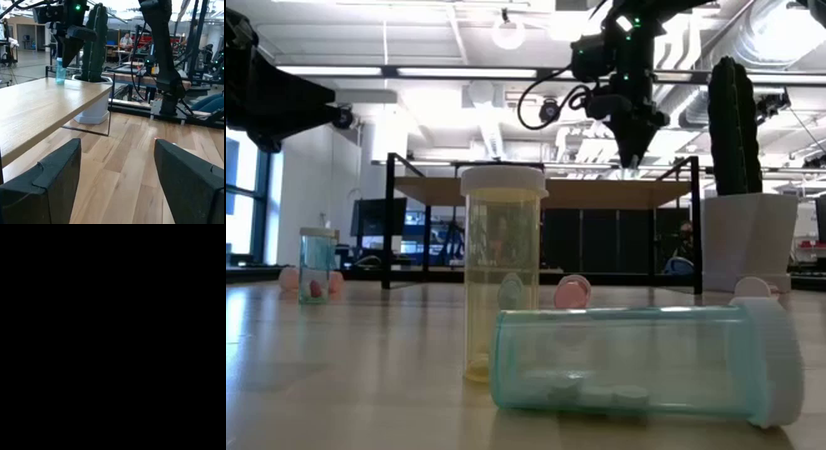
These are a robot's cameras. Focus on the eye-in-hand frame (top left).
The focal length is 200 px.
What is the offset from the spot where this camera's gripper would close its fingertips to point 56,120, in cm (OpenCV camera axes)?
(-8.0, -0.9, 15.7)

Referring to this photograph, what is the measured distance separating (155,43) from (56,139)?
0.41 metres

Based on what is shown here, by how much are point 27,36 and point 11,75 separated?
3.546 ft

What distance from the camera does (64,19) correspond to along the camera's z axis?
428mm

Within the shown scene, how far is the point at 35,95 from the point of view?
14.98 inches

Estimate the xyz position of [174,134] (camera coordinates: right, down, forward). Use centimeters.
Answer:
(18.7, 6.9, 62.0)

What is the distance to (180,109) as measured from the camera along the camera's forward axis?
2.416 feet

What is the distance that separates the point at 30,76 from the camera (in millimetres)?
4668

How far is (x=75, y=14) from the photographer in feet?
1.40

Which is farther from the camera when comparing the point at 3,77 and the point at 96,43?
the point at 3,77

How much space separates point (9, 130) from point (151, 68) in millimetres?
1723

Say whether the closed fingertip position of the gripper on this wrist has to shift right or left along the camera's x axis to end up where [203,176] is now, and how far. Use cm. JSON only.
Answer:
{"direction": "right", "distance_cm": 2.5}

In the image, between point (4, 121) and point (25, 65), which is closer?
point (4, 121)

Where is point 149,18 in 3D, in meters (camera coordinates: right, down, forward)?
(0.102, -0.257, 0.562)

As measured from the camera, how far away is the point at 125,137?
0.57m

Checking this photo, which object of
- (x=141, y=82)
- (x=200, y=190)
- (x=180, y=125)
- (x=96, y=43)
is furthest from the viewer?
(x=141, y=82)

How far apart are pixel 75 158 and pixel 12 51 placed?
523.8 cm

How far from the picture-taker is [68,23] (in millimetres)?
433

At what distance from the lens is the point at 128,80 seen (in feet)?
5.71

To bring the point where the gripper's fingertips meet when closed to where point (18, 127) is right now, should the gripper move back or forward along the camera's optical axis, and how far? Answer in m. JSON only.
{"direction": "forward", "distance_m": 0.128}

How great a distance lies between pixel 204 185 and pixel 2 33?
192.76 inches

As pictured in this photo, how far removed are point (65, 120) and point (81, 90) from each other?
16.5cm

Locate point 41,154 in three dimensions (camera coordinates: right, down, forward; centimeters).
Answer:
(-16.0, 9.6, 44.7)

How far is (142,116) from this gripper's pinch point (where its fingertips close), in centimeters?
65.4

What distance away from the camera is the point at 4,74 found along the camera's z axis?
14.521ft

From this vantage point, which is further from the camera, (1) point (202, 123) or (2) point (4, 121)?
(1) point (202, 123)

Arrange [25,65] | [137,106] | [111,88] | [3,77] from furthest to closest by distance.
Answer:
[25,65] → [3,77] → [137,106] → [111,88]
